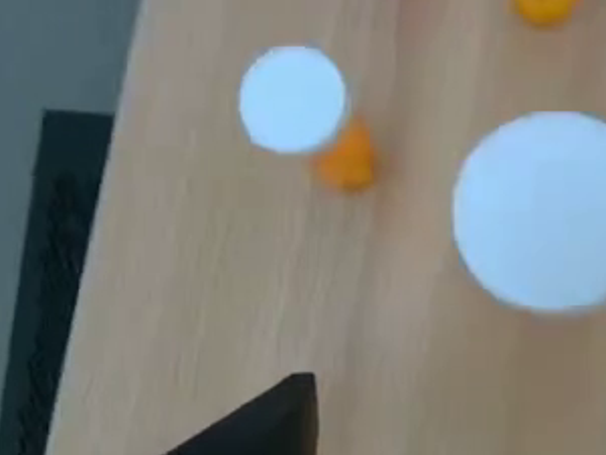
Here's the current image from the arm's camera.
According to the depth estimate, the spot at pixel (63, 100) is 139.0 centimeters from the camera.
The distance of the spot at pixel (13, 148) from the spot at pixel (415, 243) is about 134.4 centimeters.
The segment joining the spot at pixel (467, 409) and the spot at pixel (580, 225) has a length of 8.6 centimeters.
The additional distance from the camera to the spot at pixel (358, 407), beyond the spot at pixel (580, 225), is 7.2 centimeters.
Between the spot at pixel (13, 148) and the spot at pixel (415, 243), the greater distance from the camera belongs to the spot at pixel (13, 148).
